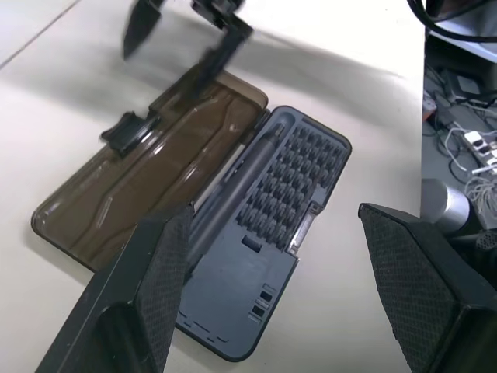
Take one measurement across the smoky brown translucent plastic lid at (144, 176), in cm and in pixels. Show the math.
True size: about 21.4 cm
Edge pixels: (63, 250), (248, 83)
Size in the image = sqrt((248 - 63)^2 + (250 - 83)^2) = 249 px
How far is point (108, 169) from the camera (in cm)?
23.2
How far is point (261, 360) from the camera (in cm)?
19.6
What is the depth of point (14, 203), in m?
0.219
